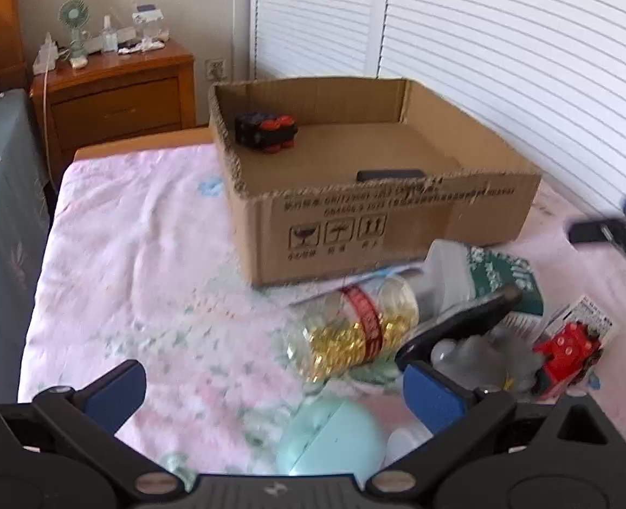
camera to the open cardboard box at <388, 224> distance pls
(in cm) I'd say 27.4cm.
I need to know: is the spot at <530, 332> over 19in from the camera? nope
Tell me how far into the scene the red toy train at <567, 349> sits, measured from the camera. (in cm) It's 19.8cm away.
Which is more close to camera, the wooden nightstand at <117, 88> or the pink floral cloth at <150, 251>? The pink floral cloth is closer.
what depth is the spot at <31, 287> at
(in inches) Approximately 23.2in.
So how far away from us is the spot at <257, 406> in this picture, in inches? Maybe 8.4in.
